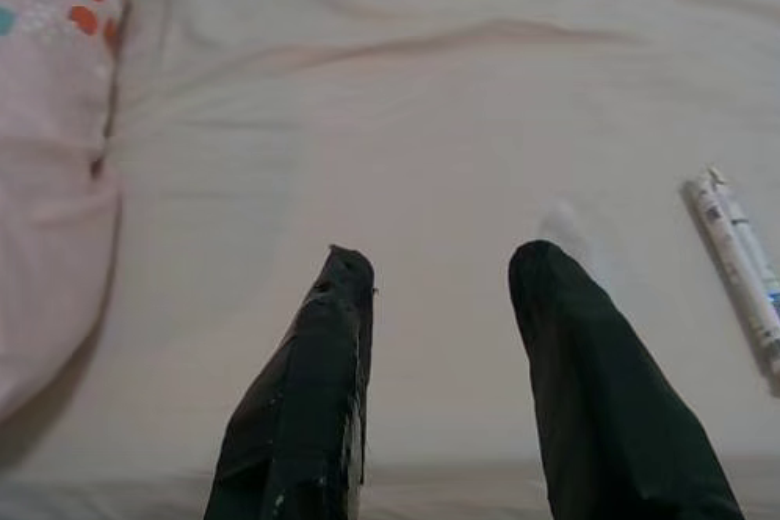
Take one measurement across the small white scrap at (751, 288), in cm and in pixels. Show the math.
Real size ≈ 2.0 cm
Edge pixels: (738, 296), (775, 276)
Apparent size = √((775 - 738)² + (296 - 276)²) = 42 px
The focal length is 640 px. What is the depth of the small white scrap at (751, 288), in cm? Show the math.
Depth = focal length · real size / apparent size = 640 · 2.0 / 42 = 30.5 cm
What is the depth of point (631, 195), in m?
0.357
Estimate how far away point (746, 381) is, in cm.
30.0
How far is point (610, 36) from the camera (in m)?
0.420
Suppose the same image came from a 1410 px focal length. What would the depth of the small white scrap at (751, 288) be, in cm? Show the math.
Depth = focal length · real size / apparent size = 1410 · 2.0 / 42 = 67.1 cm
